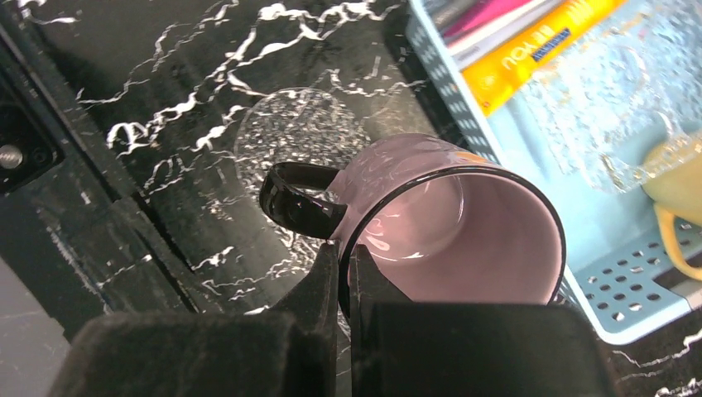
Of the pair the yellow tube at 534,56 and the spot at pixel 503,292, the one farther out is the yellow tube at 534,56.
Looking through the camera, the spot at pixel 584,30 is about 27.4 centimeters away.
The spot at pixel 153,127 has a depth from the camera of 31.3 centimeters.
Between the spot at pixel 69,127 and the spot at pixel 422,29, the one that lies farther from the camera is the spot at pixel 69,127.
Going straight from the yellow tube at 534,56 to the spot at pixel 176,301 covers 38.1 centimeters.
Measured from the camera, the spot at pixel 176,301 is 34.5 centimeters away.
